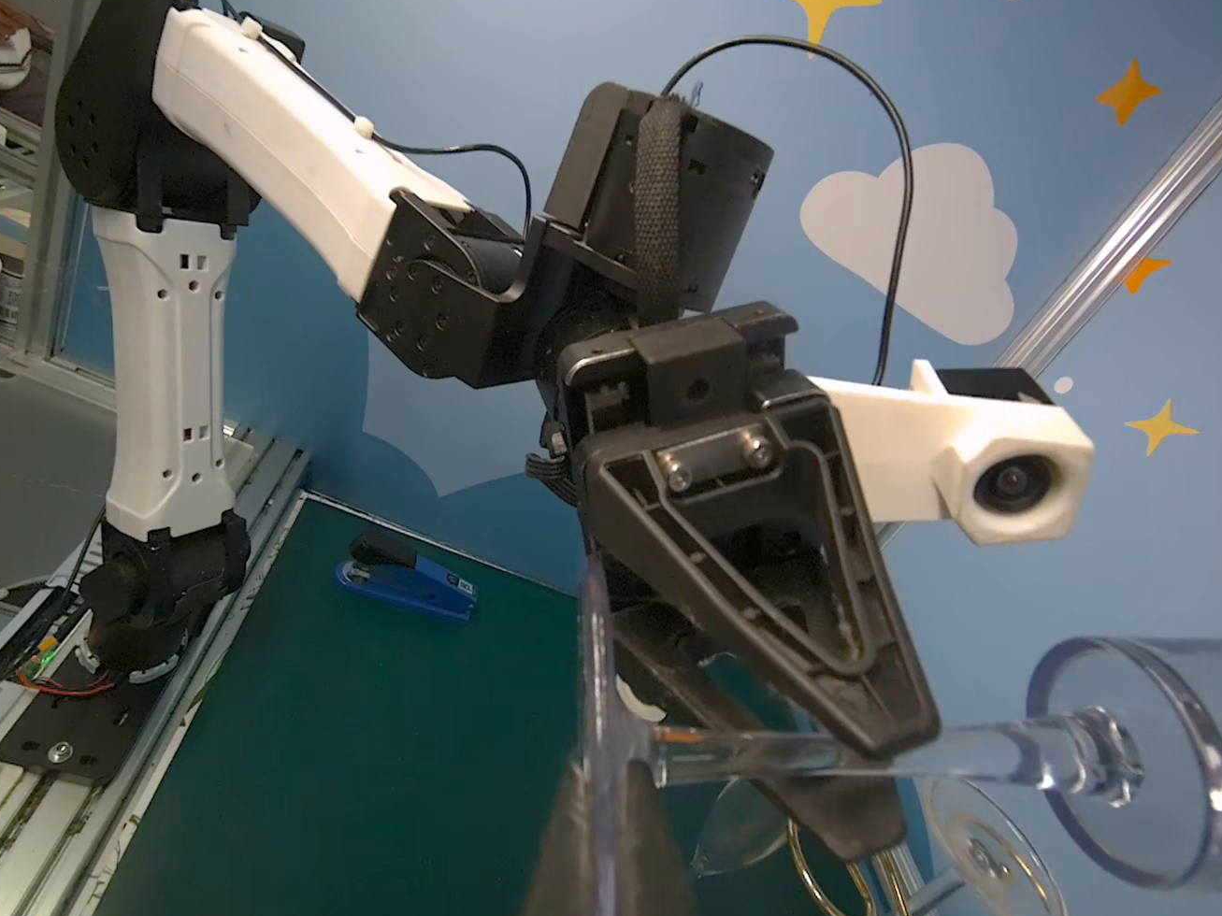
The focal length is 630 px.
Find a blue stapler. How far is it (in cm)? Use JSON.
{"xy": [381, 571], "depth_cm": 66.4}
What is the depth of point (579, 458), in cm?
16.4
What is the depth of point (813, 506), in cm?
15.7
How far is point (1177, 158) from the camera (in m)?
0.688
